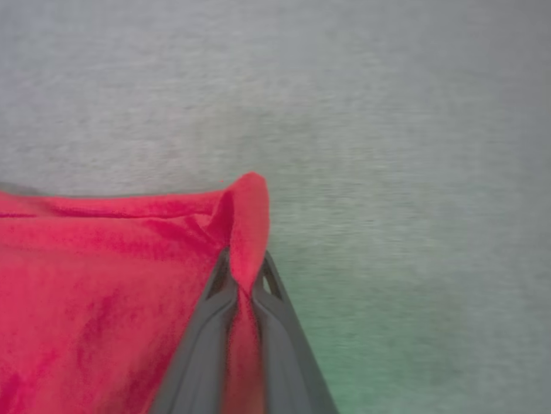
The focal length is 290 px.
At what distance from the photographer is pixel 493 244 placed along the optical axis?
5.69 inches

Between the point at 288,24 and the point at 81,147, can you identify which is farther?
the point at 288,24

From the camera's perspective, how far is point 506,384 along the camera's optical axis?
127mm

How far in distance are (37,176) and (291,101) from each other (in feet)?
0.43

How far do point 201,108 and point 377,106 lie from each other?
0.298 feet

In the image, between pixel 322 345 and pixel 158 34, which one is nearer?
pixel 322 345

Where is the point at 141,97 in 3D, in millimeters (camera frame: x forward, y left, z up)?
(147, 70, 57)

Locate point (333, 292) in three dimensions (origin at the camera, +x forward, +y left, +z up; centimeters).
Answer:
(12.9, -2.6, -3.8)

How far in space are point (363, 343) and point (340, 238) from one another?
1.81 inches

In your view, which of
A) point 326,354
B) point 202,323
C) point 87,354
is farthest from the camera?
point 326,354

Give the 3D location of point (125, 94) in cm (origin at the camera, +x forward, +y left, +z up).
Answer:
(14.7, 7.8, 5.9)

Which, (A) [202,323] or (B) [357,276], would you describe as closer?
(A) [202,323]

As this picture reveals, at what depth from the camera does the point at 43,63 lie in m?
0.15

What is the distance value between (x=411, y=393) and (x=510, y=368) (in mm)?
47

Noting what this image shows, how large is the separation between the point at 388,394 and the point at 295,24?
0.19 meters

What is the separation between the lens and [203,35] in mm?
165

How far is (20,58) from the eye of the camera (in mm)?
149

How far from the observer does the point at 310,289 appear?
0.13m

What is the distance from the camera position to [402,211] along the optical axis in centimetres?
14.4

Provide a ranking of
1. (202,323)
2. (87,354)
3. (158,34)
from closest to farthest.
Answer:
(202,323)
(87,354)
(158,34)

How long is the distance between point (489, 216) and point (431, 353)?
0.07m

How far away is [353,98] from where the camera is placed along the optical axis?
160 millimetres

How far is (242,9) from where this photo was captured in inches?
6.85
